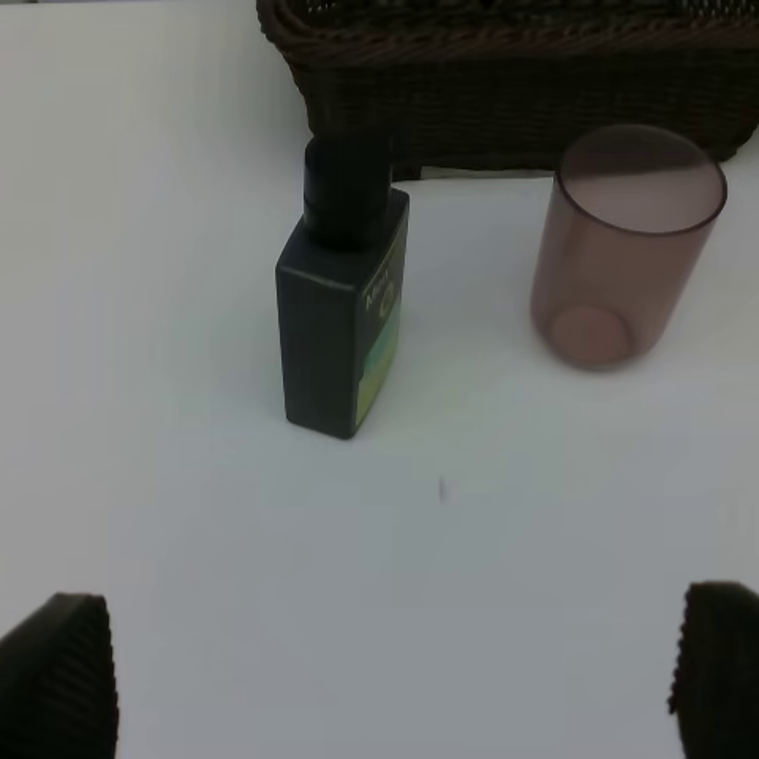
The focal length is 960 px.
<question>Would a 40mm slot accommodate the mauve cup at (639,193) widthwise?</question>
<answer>No.</answer>
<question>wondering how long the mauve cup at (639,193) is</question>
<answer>108mm.</answer>
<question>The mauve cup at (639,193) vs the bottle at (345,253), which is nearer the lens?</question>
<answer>The bottle.</answer>
